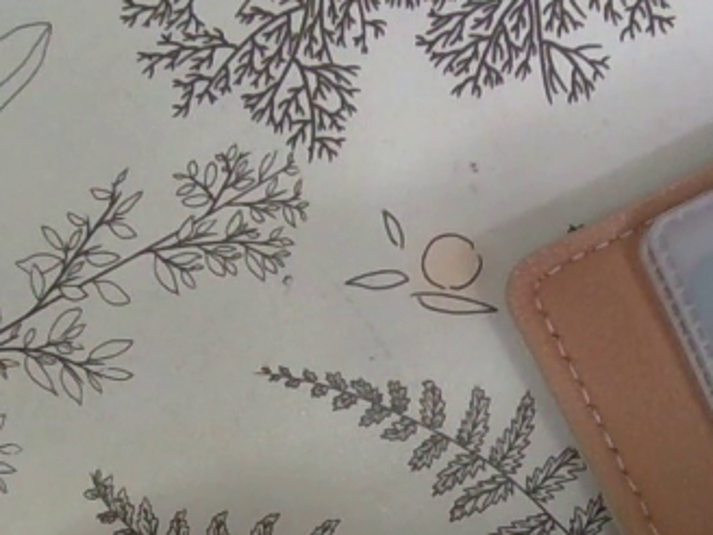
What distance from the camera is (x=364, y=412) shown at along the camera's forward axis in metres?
0.108

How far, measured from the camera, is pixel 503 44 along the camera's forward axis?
107 millimetres

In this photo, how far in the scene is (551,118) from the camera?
0.105 metres

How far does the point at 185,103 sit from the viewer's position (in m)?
0.117

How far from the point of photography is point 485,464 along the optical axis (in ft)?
0.340

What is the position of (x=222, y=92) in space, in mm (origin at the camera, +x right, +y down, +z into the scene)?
(-17, -22, 116)

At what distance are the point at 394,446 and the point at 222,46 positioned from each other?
0.057 meters

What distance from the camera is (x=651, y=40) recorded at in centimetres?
10.3

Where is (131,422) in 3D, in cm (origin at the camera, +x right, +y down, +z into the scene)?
(-3.0, 2.1, 11.6)

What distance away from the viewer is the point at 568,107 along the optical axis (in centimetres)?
10.5

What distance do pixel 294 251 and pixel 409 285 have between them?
1.6 centimetres

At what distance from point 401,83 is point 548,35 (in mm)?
19

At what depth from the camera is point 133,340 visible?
0.382 ft

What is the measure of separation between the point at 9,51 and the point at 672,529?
10.7cm

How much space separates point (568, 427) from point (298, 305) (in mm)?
38

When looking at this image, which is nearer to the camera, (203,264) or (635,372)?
(635,372)

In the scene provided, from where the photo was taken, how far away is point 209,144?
11.6 cm

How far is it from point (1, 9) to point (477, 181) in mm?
70

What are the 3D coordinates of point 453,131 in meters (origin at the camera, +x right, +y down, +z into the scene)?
(0.012, -0.017, 0.108)
